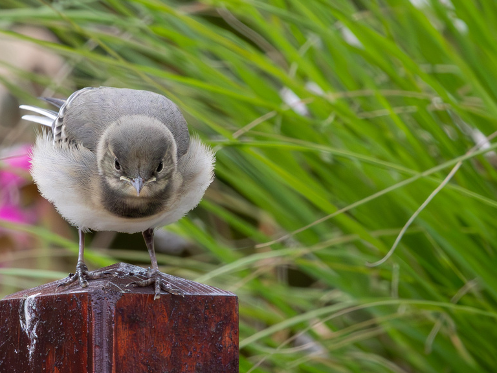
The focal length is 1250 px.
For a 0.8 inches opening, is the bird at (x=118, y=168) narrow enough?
no
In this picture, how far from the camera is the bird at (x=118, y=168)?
42 centimetres
